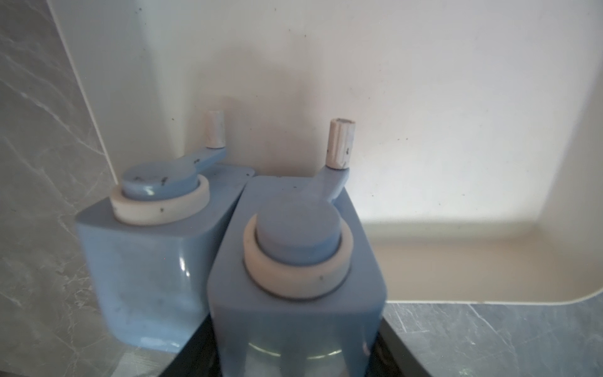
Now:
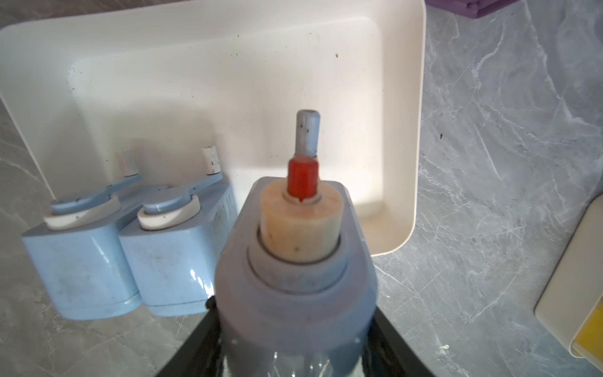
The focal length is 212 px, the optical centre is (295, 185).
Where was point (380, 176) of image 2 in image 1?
[547, 188]
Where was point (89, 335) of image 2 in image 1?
hidden
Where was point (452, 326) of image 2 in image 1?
out of view
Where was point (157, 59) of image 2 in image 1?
out of view
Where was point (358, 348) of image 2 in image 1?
on the gripper
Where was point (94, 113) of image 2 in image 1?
[165, 49]
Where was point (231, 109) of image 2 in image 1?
[357, 62]
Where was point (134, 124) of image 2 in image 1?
[216, 70]
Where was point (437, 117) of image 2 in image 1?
out of view
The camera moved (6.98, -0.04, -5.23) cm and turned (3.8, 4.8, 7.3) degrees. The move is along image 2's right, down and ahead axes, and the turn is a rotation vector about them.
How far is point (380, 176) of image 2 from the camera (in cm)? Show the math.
Match in image 1: (547, 188)
Lens distortion: small
Without the rotation = (547, 188) rotated by (-3.8, -4.8, -7.3) degrees = (507, 173)
Parallax in x = 507 - 380 = 127 px
Pixels from centre = 507 - 295 = 212 px
Depth = (focal length * move right - pixels from centre * move ahead) / parallax = (212 * 6.98 - 212 * (-5.23)) / 127 = (1479.76 - (-1108.76)) / 127 = 2588.52 / 127 = 20.4 cm
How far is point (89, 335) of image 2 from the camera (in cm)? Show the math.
Match in image 1: hidden, so can't triangulate
Depth by eye ≈ 24.3 cm
